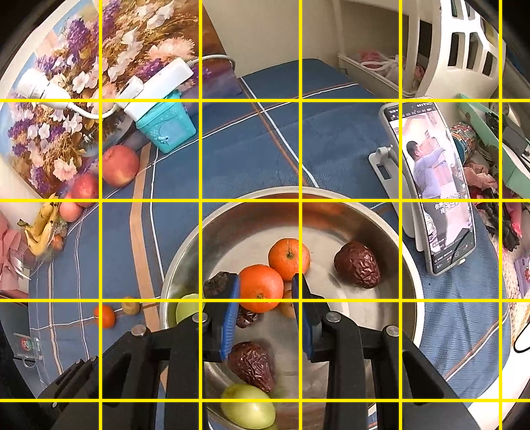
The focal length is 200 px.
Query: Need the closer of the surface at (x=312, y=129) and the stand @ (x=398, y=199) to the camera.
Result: Out of the surface at (x=312, y=129) and the stand @ (x=398, y=199), closest to the camera is the stand @ (x=398, y=199).
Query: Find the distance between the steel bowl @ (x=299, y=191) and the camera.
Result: The estimated depth of the steel bowl @ (x=299, y=191) from the camera is 17.6 centimetres.
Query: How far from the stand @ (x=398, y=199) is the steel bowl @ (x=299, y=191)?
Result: From the steel bowl @ (x=299, y=191) to the stand @ (x=398, y=199) it is 10.8 centimetres.
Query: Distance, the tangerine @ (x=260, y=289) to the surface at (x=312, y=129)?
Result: The distance separating the tangerine @ (x=260, y=289) and the surface at (x=312, y=129) is roughly 20.8 centimetres.
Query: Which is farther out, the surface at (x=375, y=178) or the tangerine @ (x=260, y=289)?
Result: Comparing how far the surface at (x=375, y=178) and the tangerine @ (x=260, y=289) are from the camera, the farther is the surface at (x=375, y=178).
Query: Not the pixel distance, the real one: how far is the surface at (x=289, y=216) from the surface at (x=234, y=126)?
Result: Between the surface at (x=289, y=216) and the surface at (x=234, y=126), the distance is 17.9 centimetres.
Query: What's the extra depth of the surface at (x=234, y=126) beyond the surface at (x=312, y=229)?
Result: The surface at (x=234, y=126) is more remote from the camera than the surface at (x=312, y=229) by 9.1 centimetres.
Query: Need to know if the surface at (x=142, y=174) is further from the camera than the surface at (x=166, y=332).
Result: yep
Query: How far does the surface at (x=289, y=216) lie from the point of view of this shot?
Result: The camera sees the surface at (x=289, y=216) at a depth of 18.9 centimetres.
